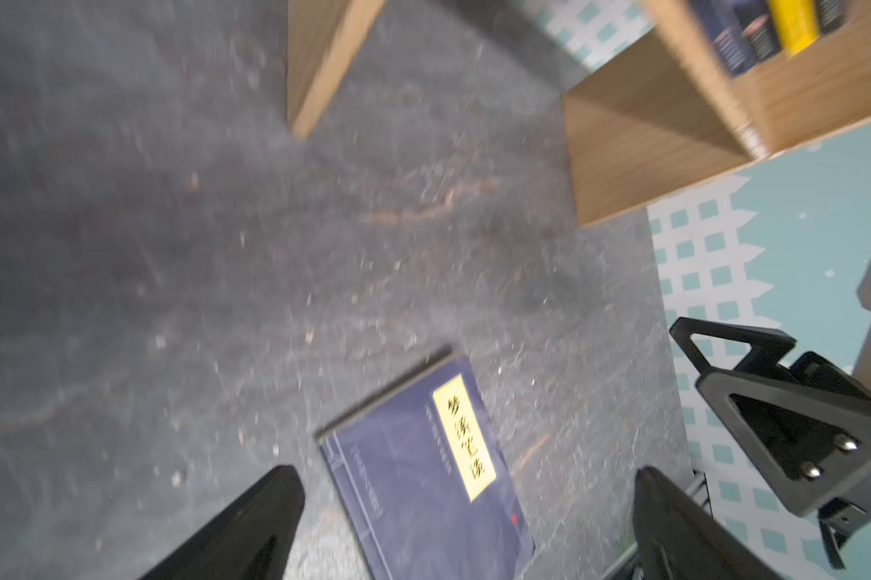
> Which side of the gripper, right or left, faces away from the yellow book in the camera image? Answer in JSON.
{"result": "left"}
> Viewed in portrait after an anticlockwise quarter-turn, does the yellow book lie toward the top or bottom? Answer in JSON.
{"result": "top"}
